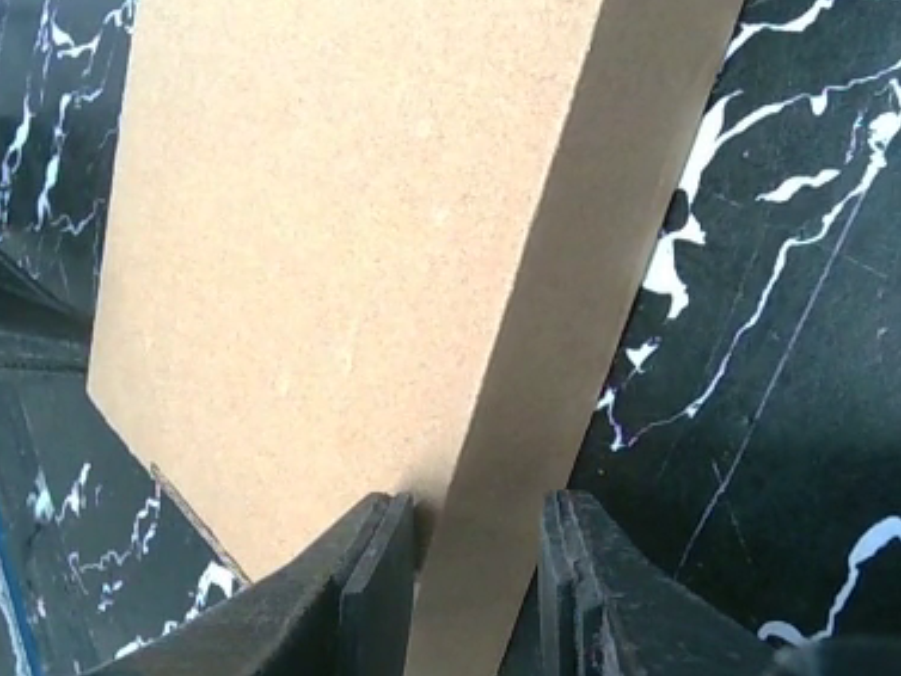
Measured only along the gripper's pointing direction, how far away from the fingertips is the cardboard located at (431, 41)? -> It's 4.5 centimeters.
